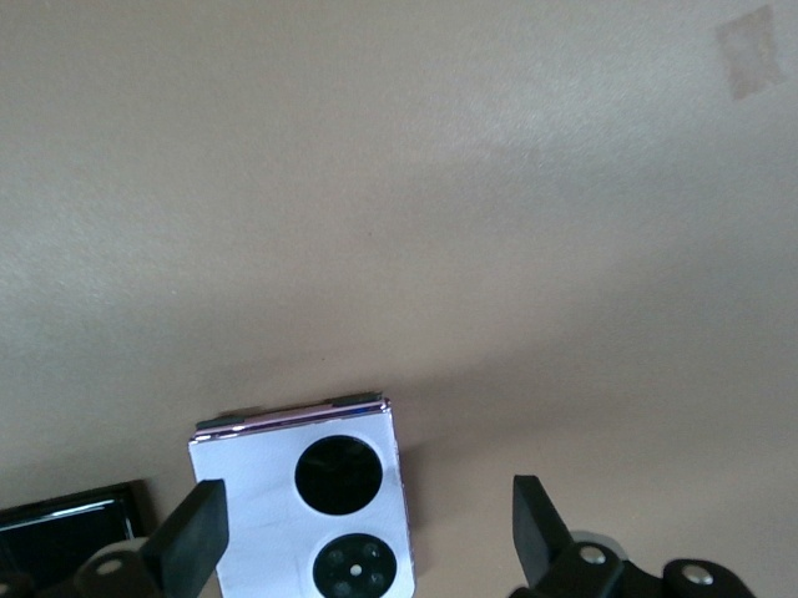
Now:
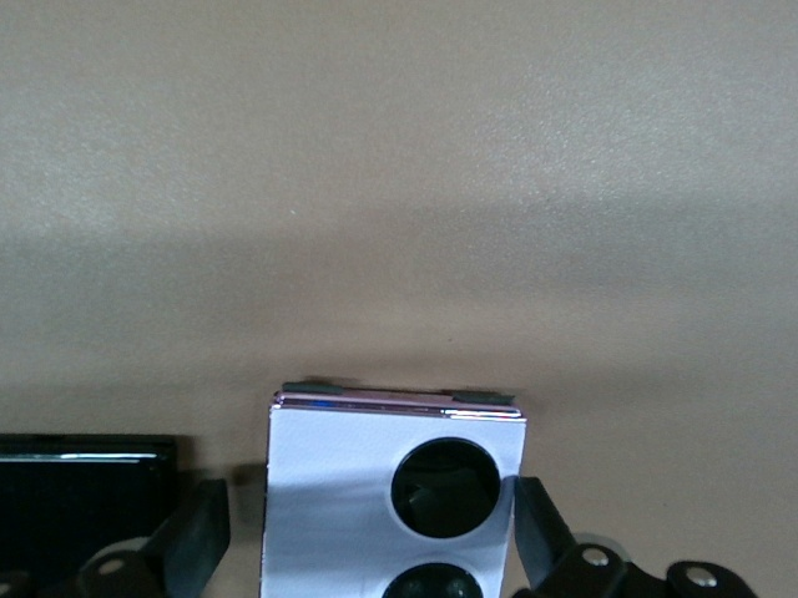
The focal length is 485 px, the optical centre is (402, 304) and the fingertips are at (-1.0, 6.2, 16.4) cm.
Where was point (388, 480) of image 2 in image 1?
[292, 479]
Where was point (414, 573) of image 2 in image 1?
[333, 545]
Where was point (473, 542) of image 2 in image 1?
[373, 512]
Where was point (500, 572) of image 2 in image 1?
[403, 532]
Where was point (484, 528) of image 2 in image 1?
[378, 500]
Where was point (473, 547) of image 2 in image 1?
[374, 516]
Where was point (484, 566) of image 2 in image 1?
[388, 529]
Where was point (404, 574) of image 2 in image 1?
[325, 548]
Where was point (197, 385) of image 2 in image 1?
[136, 439]
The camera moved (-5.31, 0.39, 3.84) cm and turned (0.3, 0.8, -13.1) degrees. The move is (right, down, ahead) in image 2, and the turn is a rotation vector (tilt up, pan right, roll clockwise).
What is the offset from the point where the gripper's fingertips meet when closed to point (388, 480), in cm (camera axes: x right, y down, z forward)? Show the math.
Match in image 1: (292, 479)
Lens distortion: small
Without the rotation = (292, 479) rotated by (-0.3, -0.8, 13.1) degrees = (247, 452)
Parallax in x = 247 - 388 = -141 px
Pixels from centre = 247 - 402 = -155 px
Depth = (focal length * move right - pixels from centre * move ahead) / parallax = (485 * (-5.31) - (-155) * 3.84) / (-141) = (-2575.35 - (-595.2)) / (-141) = -1980.15 / (-141) = 14.0 cm
Right of the camera = (x - centre x) * depth / focal length = (388 - 402) * 14.0 / 485 = -0.4 cm
Down from the camera = (y - centre y) * depth / focal length = (480 - 304) * 14.0 / 485 = 5.1 cm
Offset = (right, down, depth) - fingertips = (-0.4, 5.1, 14.0) - (-1.0, 6.2, 16.4) = (0.6, -1.1, -2.4) cm
Between the fingers? maybe
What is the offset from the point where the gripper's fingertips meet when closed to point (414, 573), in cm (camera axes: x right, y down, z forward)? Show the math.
Match in image 1: (333, 545)
Lens distortion: small
Without the rotation = (333, 545) rotated by (-0.3, -0.8, 13.1) degrees = (272, 526)
Parallax in x = 272 - 414 = -142 px
Pixels from centre = 272 - 402 = -130 px
Depth = (focal length * move right - pixels from centre * move ahead) / parallax = (485 * (-5.31) - (-130) * 3.84) / (-142) = (-2575.35 - (-499.2)) / (-142) = -2076.15 / (-142) = 14.6 cm
Right of the camera = (x - centre x) * depth / focal length = (414 - 402) * 14.6 / 485 = 0.4 cm
Down from the camera = (y - centre y) * depth / focal length = (573 - 304) * 14.6 / 485 = 8.1 cm
Offset = (right, down, depth) - fingertips = (0.4, 8.1, 14.6) - (-1.0, 6.2, 16.4) = (1.4, 1.9, -1.8) cm
Between the fingers? no
